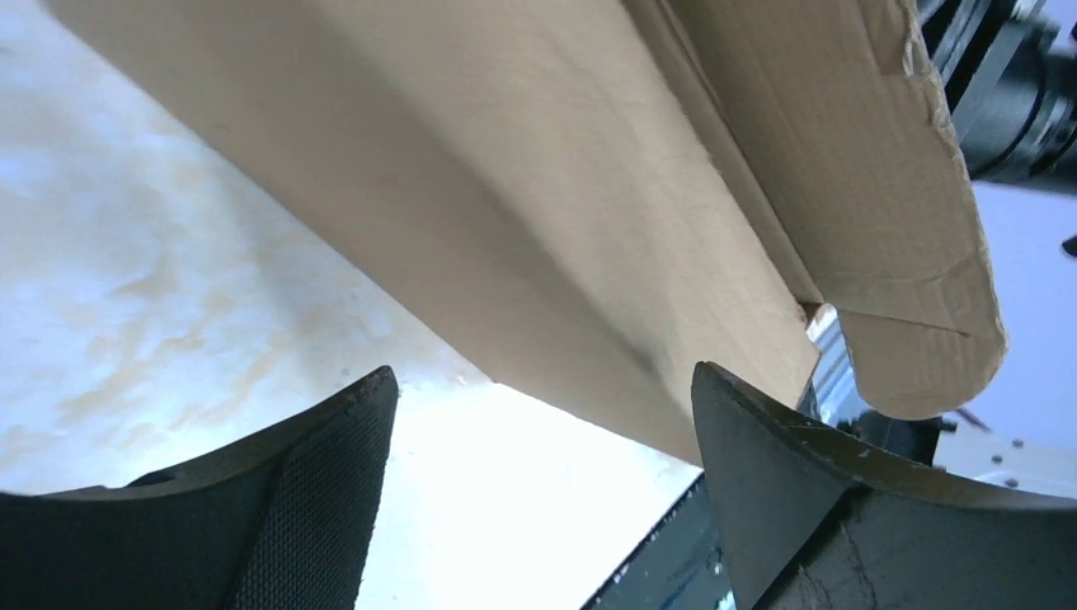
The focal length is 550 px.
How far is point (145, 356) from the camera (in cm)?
22.4
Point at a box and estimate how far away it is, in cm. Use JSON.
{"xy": [473, 134], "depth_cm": 13.0}
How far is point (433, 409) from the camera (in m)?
0.310
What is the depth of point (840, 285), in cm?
18.2
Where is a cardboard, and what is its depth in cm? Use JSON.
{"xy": [802, 76], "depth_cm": 13.5}
